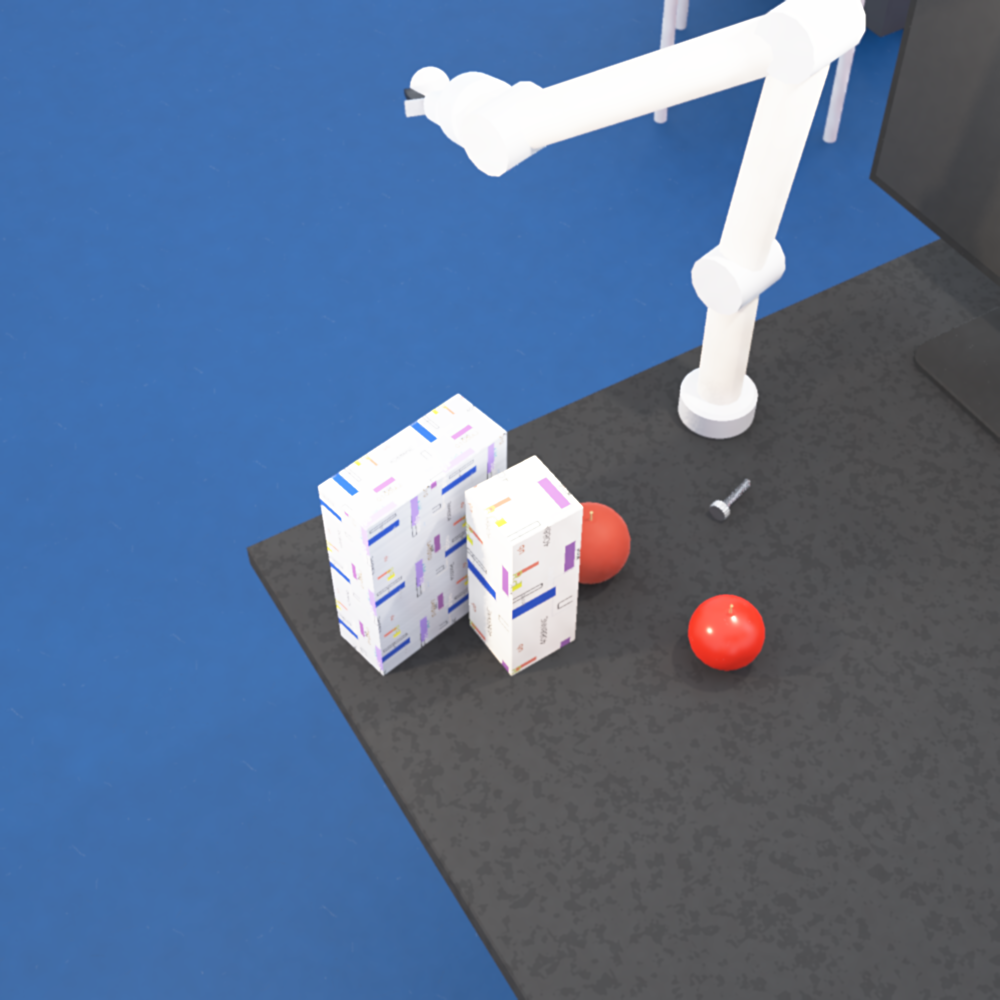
How far is the bolt near (722, 507) from where the picture was taken (m)? Number only. Answer: 1.44
am i right that point (433, 93) is further from camera than the box near (523, 563)
Reply YES or NO. Answer: YES.
Please compute the straight-line distance between point (433, 93) and the box near (523, 563). Measure in m. Number only. Answer: 0.51
Give me the depth of point (897, 174). Measure in m. Number only. Answer: 1.61
the camera and point (643, 91) less than 2.3 m apart? Reply YES or NO. Answer: YES.
Report the depth value at point (510, 527). Measure in m. Number only. Answer: 1.20
Work out how far point (640, 753) is from the camera's viewpoint. Measure in m. Number only. Answer: 1.28
